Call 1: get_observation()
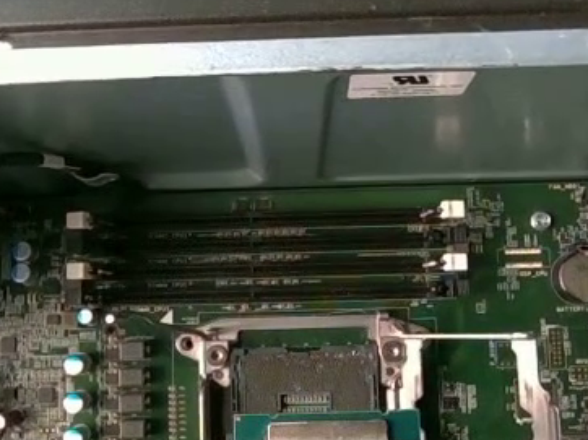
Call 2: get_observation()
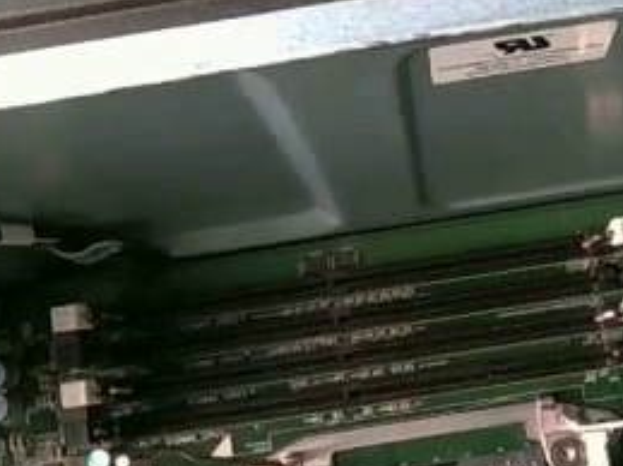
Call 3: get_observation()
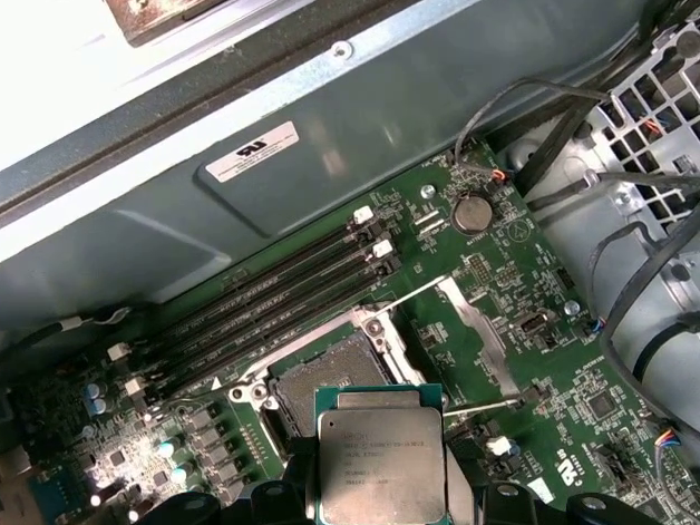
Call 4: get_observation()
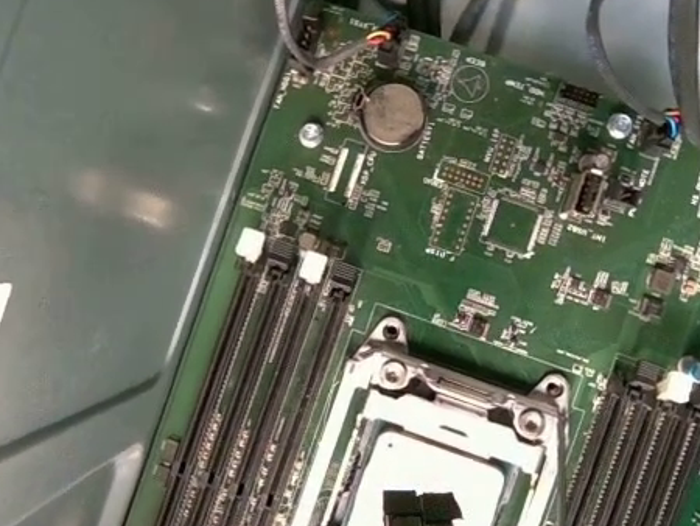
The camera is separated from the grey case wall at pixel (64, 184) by 112mm.
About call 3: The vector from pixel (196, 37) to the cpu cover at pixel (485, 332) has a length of 258mm.
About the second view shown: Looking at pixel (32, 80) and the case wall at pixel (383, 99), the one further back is the case wall at pixel (383, 99).
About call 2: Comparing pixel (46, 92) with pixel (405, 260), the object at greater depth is pixel (405, 260).
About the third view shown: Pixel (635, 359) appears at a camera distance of 245mm.
